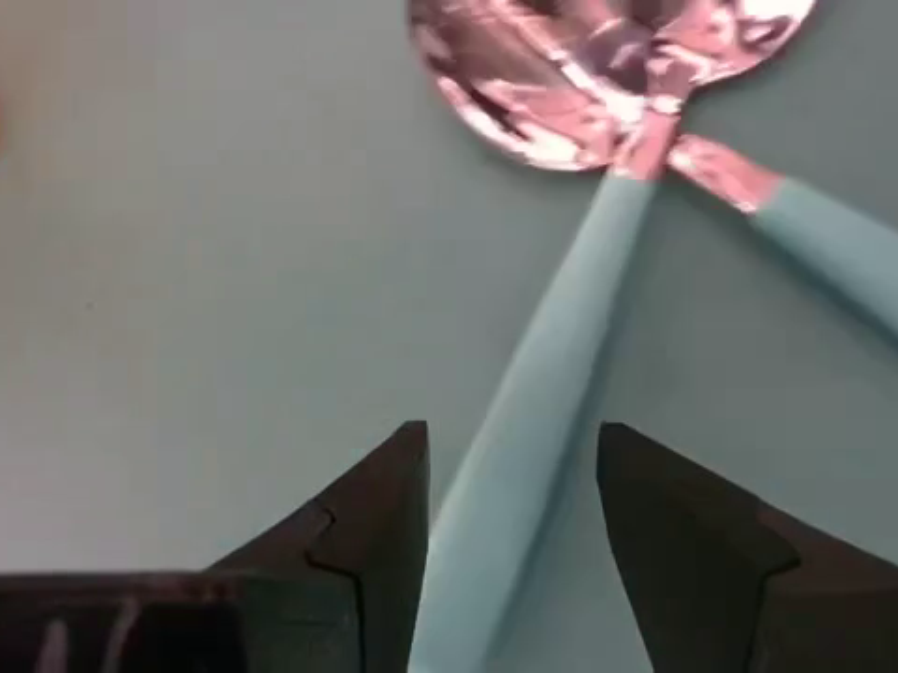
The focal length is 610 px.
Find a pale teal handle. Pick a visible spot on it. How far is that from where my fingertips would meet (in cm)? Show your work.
Where the fingertips would meet: pixel (518, 448), depth ~ 11.0 cm
Pale teal handle: pixel (496, 503), depth ~ 12.0 cm
Forward = object depth - fingertip depth = 12.0 - 11.0 = 1.0 cm
Right of the fingertips ~ -0.3 cm
Down from the fingertips ~ 1.3 cm
Total distance = sqrt(forward**2 + right**2 + down**2) = sqrt(1.0**2 + (-0.3)**2 + 1.3**2) = 1.7 cm
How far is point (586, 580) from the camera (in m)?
0.118
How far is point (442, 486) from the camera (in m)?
0.127
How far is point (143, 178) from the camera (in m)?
0.157
